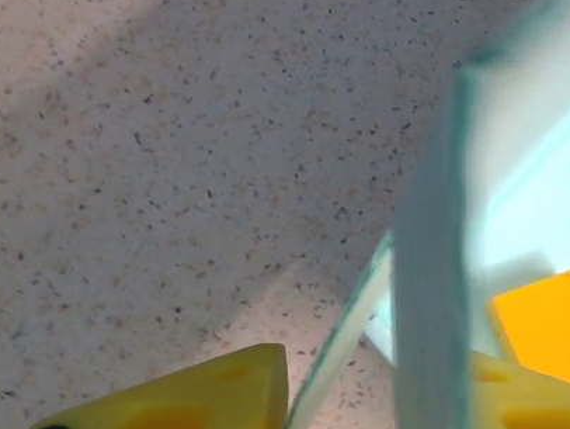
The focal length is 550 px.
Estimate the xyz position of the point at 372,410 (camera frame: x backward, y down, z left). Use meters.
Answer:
(-0.192, 0.067, -0.031)

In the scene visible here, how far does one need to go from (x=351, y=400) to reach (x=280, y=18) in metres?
0.163

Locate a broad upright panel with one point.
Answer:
[442, 286]

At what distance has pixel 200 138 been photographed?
0.231 m

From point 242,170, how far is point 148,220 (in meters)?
0.041

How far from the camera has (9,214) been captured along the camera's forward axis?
23.0 cm

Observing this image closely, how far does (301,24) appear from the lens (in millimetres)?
242

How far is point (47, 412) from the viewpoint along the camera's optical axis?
206mm

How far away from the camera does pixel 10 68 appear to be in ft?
0.828

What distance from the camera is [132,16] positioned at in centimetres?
25.4

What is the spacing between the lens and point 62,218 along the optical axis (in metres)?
0.227

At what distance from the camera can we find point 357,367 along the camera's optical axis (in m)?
0.196

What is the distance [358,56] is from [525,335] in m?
0.132

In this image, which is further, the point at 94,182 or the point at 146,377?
the point at 94,182

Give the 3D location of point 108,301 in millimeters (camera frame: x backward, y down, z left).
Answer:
(-215, 32, 65)

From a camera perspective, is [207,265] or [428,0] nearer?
[207,265]

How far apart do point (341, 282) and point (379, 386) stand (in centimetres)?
3.9

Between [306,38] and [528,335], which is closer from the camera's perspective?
[528,335]
